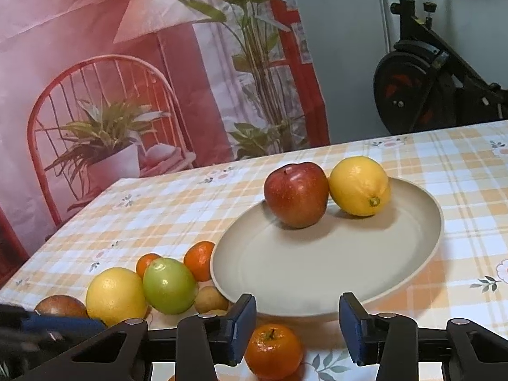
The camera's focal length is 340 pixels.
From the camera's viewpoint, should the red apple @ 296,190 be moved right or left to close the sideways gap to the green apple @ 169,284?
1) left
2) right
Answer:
1
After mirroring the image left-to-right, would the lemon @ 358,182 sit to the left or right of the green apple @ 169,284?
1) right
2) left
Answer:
2
